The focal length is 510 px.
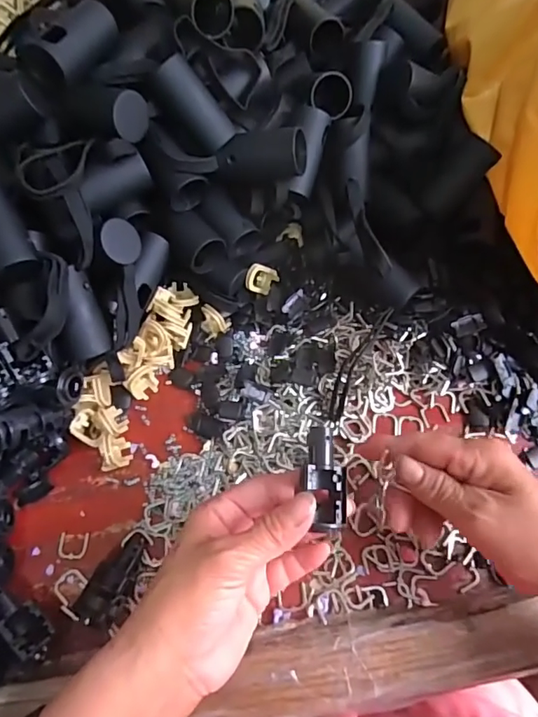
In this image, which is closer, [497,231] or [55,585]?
[55,585]

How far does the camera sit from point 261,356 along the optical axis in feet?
1.24

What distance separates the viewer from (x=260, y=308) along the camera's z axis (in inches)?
15.60

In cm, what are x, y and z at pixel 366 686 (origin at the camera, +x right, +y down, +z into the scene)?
(5.6, 18.9, 29.1)

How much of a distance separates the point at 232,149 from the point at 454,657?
0.35 meters

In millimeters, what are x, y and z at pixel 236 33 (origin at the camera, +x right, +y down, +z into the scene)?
(-25, -250, 388)

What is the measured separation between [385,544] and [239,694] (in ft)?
0.41

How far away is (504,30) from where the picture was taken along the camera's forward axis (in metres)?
0.37

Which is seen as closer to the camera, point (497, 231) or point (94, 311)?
point (94, 311)

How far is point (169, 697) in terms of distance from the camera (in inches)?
8.89

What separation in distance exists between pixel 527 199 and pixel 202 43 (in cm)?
24.2

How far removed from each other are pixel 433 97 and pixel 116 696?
42.2 centimetres

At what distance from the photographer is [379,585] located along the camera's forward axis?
32.6 centimetres

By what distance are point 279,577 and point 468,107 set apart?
37.5 centimetres

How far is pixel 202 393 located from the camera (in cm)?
37.9

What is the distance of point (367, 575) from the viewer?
329 mm

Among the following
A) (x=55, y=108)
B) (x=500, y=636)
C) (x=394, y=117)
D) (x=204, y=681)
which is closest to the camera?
(x=204, y=681)

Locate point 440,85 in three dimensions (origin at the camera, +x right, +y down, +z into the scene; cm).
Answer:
(12.8, -20.4, 37.8)

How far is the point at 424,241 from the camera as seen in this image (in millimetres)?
395

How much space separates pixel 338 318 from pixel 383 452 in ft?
0.39

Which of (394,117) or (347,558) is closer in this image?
(347,558)

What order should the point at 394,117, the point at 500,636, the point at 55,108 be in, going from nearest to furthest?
the point at 500,636 → the point at 55,108 → the point at 394,117

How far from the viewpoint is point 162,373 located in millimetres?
389
